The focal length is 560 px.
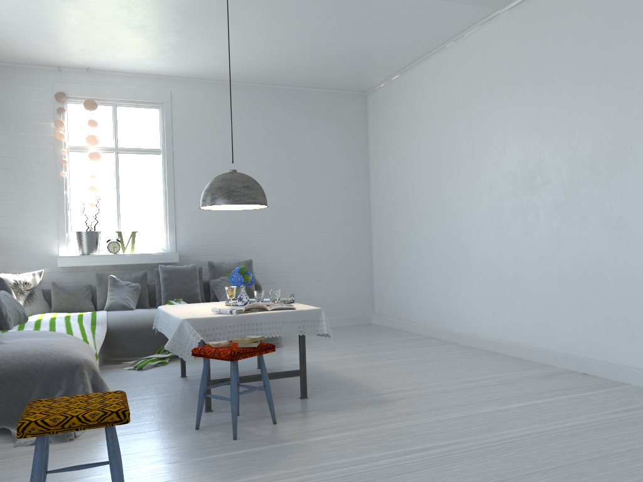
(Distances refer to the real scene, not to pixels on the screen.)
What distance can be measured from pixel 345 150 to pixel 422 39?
2449 mm

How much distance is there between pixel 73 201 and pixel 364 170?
4.30 metres

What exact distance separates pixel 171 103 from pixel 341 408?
17.6ft

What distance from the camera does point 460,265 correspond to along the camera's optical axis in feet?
22.1

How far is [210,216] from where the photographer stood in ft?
26.1

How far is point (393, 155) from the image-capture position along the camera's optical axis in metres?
8.16

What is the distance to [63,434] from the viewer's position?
11.8 ft

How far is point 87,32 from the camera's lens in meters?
6.16

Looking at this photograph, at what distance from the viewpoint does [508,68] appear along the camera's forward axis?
5.85 m

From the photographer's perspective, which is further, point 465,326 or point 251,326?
point 465,326

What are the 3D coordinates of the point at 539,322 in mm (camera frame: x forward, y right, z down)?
(5557, 2171, 711)

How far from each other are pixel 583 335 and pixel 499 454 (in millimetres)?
2375

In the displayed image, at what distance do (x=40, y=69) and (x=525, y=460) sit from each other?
23.6 ft

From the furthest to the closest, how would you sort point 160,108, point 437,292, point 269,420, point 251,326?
point 160,108 → point 437,292 → point 251,326 → point 269,420

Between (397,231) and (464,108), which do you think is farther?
(397,231)

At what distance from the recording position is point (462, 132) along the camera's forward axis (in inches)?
260

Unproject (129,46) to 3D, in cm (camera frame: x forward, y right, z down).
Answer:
(658, -227, -243)

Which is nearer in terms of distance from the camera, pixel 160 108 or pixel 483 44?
pixel 483 44

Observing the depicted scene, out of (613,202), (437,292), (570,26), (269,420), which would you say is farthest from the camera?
(437,292)

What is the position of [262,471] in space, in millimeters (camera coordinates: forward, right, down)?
(3021, -322, 1194)

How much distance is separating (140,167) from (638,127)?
19.6ft

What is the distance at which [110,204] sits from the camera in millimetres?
7530

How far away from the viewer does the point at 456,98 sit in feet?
22.0
